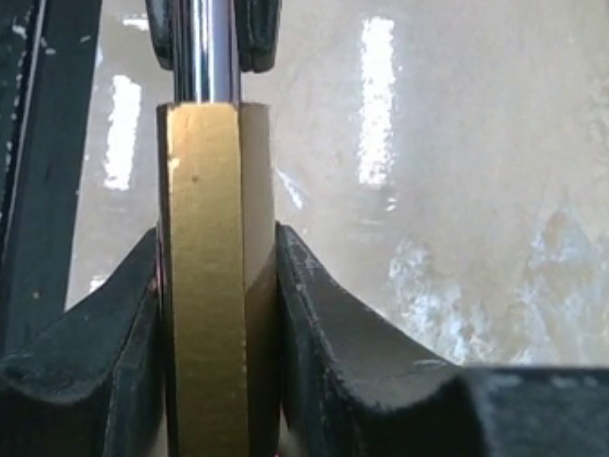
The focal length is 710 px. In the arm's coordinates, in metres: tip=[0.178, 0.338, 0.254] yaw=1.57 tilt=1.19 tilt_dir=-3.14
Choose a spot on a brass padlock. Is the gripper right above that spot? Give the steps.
Brass padlock: at (220, 267)
Going straight down, the gripper lands at: (224, 238)
Offset right in the image ≈ 0.000 m
Offset up in the image ≈ -0.015 m
Image right, in the arm's axes = (cos(yaw), sin(yaw)) = (cos(1.57), sin(1.57)) = (0.001, 1.000)
Image up, in the arm's axes = (-sin(yaw), cos(yaw)) = (-1.000, 0.001)
Move = offset right × image right + offset up × image up = 0.000 × (0.001, 1.000) + (-0.015) × (-1.000, 0.001) = (0.015, 0.000) m
Goal = tip + move = (0.178, 0.338) + (0.015, 0.000) = (0.193, 0.338) m
Length of the move = √(0.015² + 0.000²) = 0.015 m
Lined up (within 0.02 m)? 0.015 < 0.02, so yes
